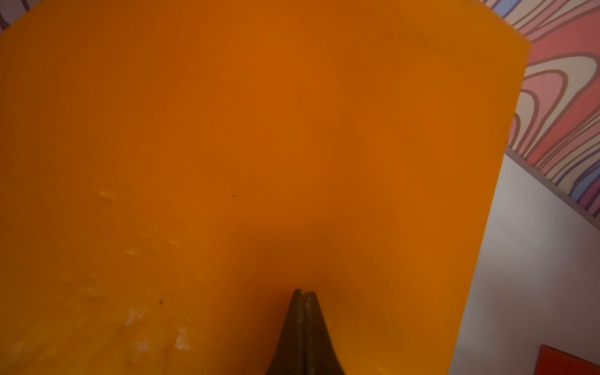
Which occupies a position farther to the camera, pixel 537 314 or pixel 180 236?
pixel 537 314

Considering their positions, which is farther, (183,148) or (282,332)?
(183,148)

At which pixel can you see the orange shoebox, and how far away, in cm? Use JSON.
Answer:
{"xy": [260, 130], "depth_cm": 10.6}

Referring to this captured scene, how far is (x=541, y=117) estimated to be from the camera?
284 mm

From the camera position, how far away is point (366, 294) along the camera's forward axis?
101 mm

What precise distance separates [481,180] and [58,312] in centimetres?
21.3

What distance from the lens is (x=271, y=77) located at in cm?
11.3

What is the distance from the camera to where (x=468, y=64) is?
0.148 metres

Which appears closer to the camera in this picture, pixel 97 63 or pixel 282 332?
pixel 282 332

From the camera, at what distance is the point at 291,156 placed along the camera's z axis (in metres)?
0.107

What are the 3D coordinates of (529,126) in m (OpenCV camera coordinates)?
(0.327, -0.077, 0.299)

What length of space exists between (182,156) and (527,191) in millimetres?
433

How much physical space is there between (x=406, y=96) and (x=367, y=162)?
0.171 ft

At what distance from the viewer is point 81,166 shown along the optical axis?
0.086 metres

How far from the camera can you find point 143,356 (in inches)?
3.13

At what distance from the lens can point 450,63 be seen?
14.5 cm

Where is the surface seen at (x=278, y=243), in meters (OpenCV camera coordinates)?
(-0.010, 0.026, 0.097)

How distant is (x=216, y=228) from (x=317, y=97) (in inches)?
3.26
